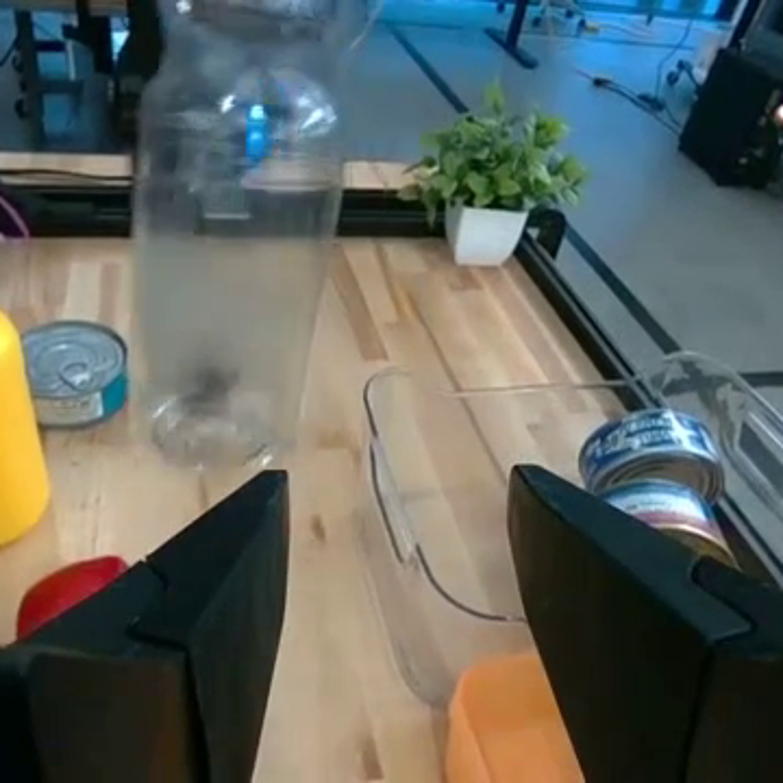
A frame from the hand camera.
**Question:** distance camera the small tin can at [72, 349]
**Answer:** About 502 mm.

**Question:** With respect to the gripper, is the small tin can at [72, 349] located on the left or on the right?
**Answer:** Left.

